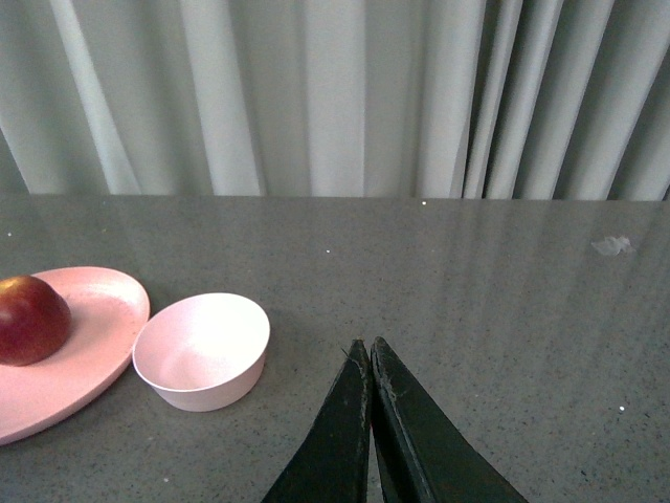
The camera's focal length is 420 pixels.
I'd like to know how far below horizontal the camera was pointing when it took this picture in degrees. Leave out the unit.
32
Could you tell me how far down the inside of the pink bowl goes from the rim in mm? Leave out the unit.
38
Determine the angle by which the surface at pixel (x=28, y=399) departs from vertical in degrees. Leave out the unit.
89
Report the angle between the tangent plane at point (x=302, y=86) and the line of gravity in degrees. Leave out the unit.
2
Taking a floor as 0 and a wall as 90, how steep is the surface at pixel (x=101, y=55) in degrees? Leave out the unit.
87
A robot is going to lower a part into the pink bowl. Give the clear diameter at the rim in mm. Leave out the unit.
115
